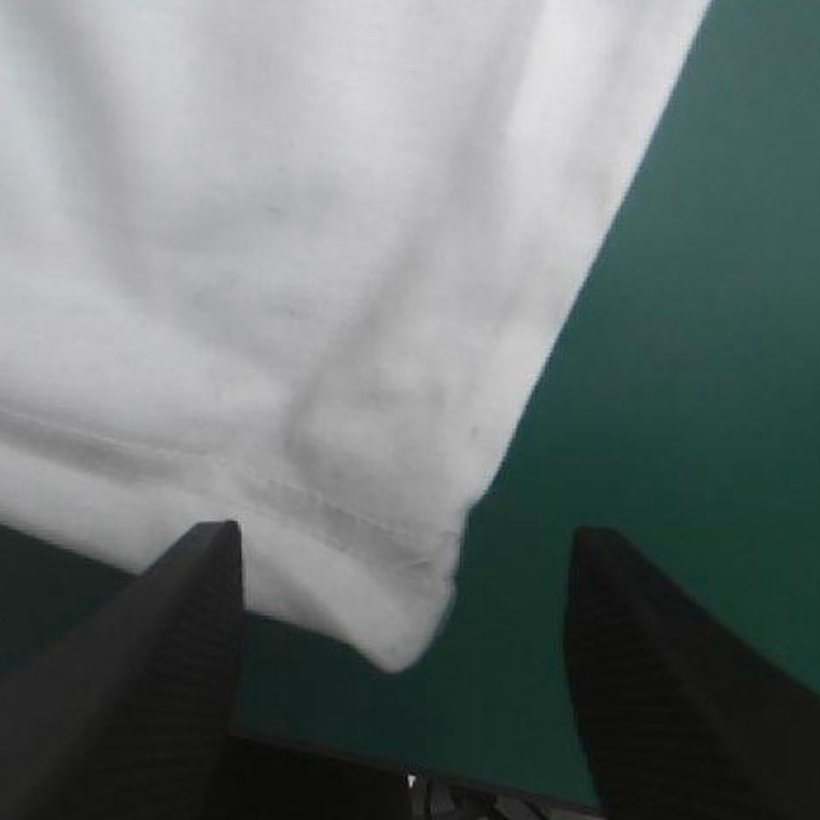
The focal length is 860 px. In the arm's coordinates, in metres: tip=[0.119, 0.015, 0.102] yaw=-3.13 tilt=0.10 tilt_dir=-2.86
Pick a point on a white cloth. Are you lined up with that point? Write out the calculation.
White cloth: at (201, 250)
Spot straight below the gripper: (392, 506)
Error right in the picture ≈ -0.030 m
Error up in the picture ≈ 0.041 m
Picture right, in the arm's axes = (cos(yaw), sin(yaw)) = (cos(-3.13), sin(-3.13)) = (-1.000, -0.012)
Picture up, in the arm's axes = (-sin(yaw), cos(yaw)) = (0.012, -1.000)
Move = error right × picture right + error up × picture up = -0.030 × (-1.000, -0.012) + 0.041 × (0.012, -1.000) = (0.030, -0.041) m
Target = tip + move = (0.119, 0.015) + (0.030, -0.041) = (0.149, -0.026) m
Distance to move = √(0.030² + (-0.041)²) = 0.051 m
Lined up (within 0.02 m)? 0.051 ≥ 0.02, so no
